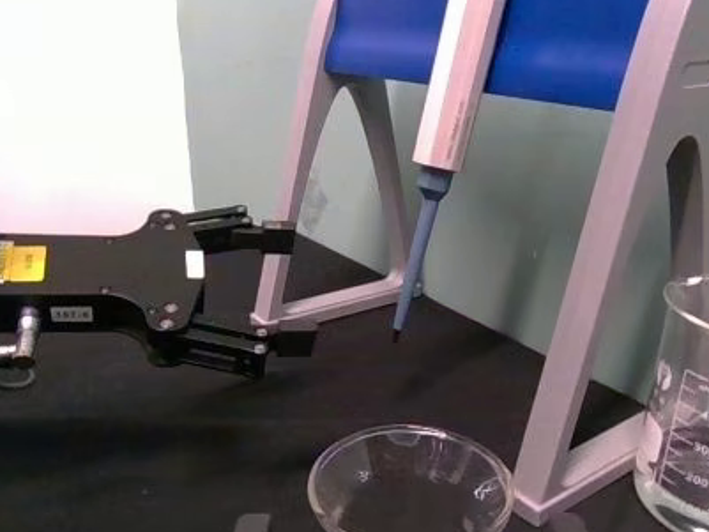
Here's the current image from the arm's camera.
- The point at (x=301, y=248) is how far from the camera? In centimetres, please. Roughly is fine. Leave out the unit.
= 77
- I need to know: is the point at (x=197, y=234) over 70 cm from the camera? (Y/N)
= N.
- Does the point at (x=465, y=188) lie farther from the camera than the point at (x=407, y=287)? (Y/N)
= Y.
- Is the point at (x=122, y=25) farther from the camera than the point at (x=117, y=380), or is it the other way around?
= point at (x=122, y=25)
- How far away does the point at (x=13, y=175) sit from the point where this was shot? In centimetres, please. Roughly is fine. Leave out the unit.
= 97
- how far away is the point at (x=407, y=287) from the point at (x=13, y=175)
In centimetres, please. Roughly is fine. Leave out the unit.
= 75
